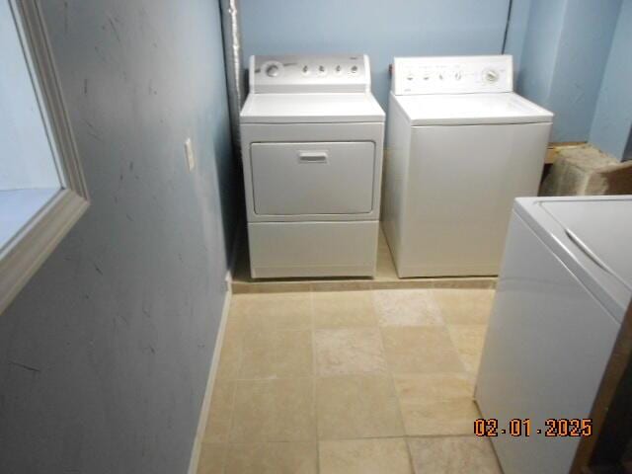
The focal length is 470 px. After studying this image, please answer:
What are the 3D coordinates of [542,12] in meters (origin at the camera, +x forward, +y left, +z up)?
(2.37, -1.14, 1.13)

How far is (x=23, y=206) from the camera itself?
688mm

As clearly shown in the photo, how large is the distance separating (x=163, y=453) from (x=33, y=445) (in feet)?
2.14

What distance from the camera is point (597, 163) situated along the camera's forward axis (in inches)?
85.4

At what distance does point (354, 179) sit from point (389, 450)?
1.15 m

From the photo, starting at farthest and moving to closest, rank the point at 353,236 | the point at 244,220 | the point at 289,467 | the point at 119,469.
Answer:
1. the point at 244,220
2. the point at 353,236
3. the point at 289,467
4. the point at 119,469

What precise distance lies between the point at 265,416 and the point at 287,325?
1.77ft

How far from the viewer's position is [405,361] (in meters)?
1.97

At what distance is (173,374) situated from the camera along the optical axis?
134cm

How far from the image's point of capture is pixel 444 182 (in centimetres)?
219

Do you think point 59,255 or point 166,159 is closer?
point 59,255

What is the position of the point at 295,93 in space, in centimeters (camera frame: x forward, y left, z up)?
(246, 11, 75)

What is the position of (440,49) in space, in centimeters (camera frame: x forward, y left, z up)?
(256, -68, 102)

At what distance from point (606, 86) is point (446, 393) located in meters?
1.64

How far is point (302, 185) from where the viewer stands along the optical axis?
85.8 inches

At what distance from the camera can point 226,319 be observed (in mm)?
2201

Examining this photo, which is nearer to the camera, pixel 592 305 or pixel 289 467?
pixel 592 305

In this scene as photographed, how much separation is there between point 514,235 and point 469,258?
1.06 m

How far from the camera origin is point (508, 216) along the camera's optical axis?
89.5 inches

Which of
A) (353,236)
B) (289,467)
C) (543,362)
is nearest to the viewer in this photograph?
(543,362)

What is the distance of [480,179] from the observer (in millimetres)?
2184

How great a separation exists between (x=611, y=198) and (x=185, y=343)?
4.35 feet
